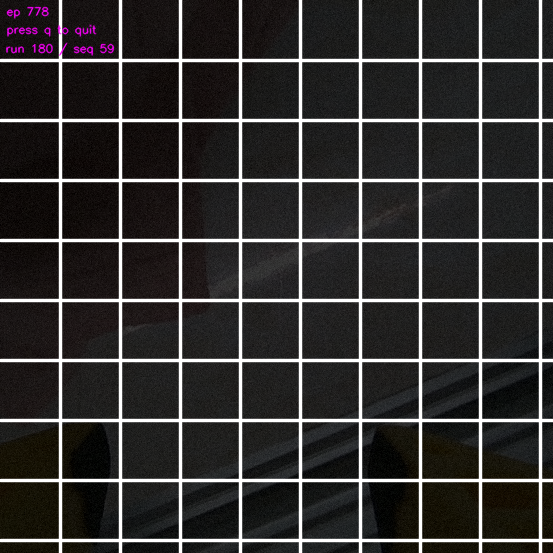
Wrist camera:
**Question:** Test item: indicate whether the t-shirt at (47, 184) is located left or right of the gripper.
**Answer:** left

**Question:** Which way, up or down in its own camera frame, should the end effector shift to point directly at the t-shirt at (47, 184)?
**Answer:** up

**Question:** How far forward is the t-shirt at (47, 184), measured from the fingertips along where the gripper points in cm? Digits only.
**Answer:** 6.2

